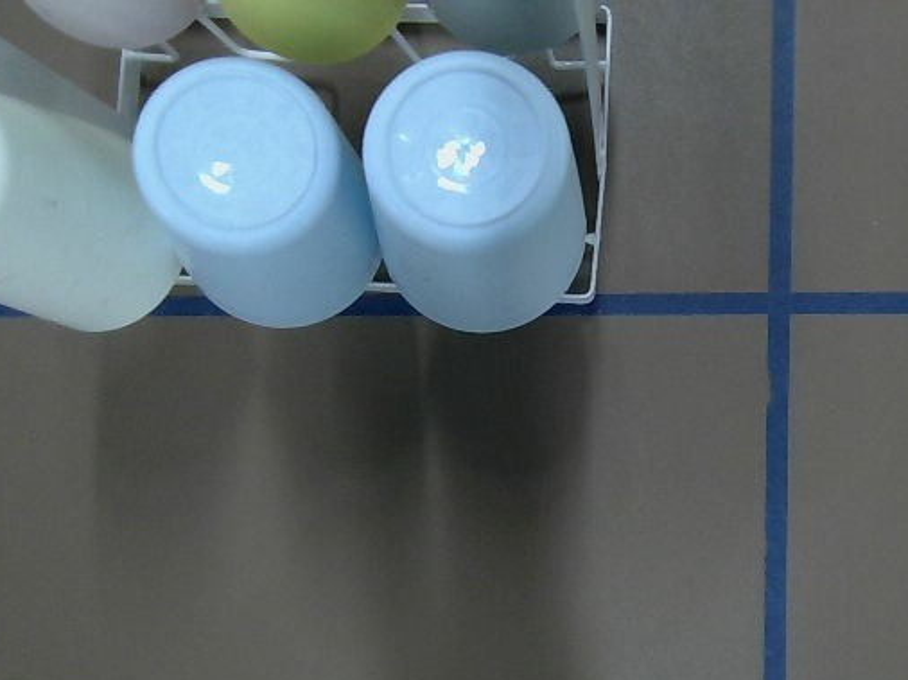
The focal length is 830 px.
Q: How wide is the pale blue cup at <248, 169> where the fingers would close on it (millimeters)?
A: 59 millimeters
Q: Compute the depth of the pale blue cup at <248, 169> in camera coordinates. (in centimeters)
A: 23.6 centimeters
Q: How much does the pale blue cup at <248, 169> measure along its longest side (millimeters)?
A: 91 millimeters
